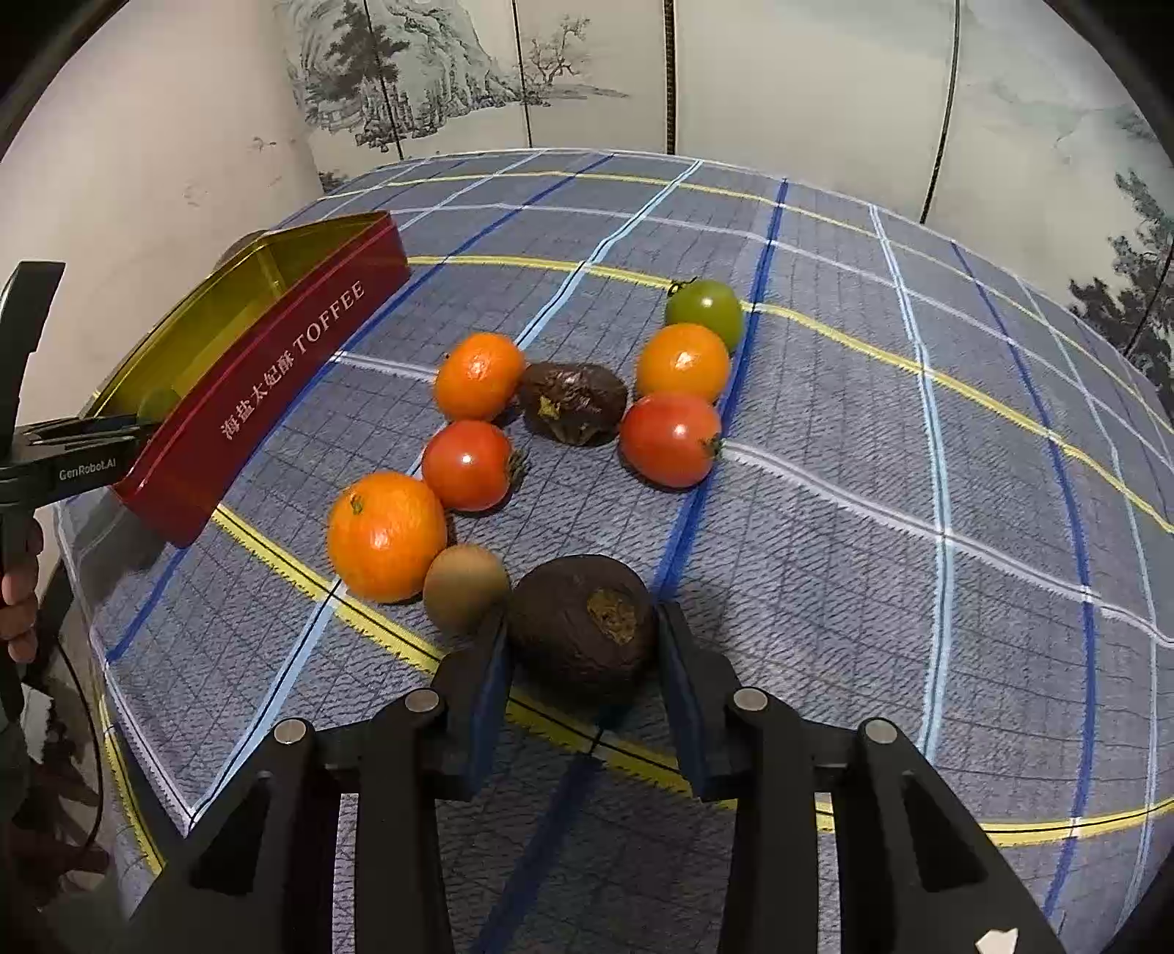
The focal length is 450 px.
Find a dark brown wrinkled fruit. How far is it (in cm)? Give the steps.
Position in the image: (580, 617)
Edges: (508, 628), (655, 628)
Size in pixels = 655 - 508 = 147 px
True size ≈ 3.5 cm
Distance from the camera = focal length × true size / size in pixels = 450 × 3.5 / 147 = 10.7 cm
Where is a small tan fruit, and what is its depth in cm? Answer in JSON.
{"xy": [467, 577], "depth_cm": 12.1}
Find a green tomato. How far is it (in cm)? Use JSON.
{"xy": [706, 303], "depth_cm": 17.1}
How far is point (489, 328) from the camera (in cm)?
22.0
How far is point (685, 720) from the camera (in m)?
0.077
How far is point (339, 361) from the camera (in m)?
0.219
